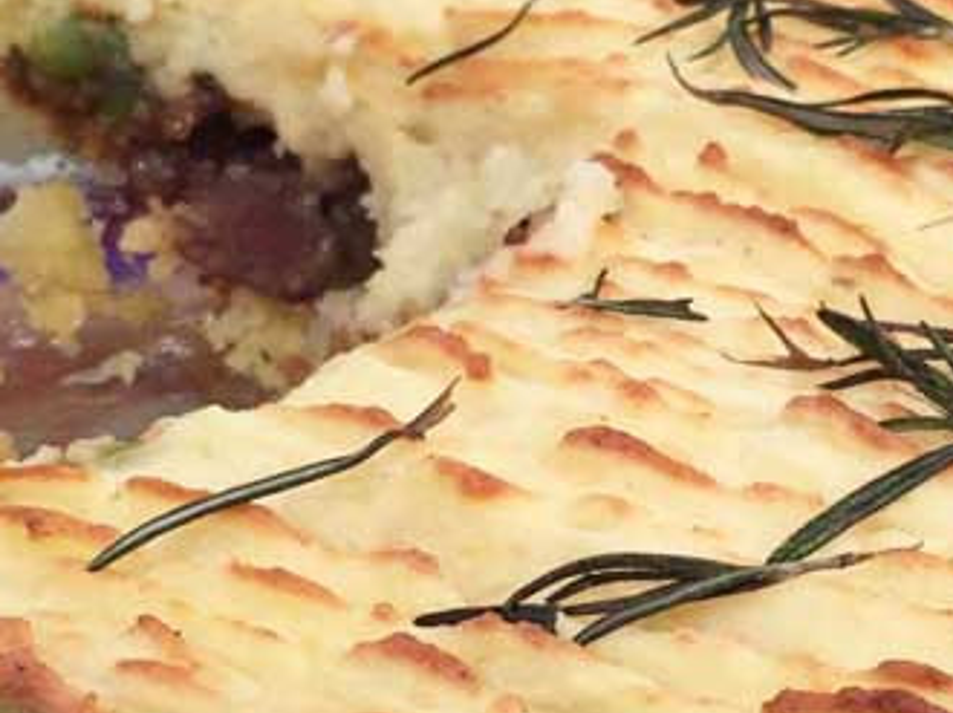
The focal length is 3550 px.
1. what length is the green pea @ (79,47)
[inches] Return JSON.
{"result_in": 0.5}
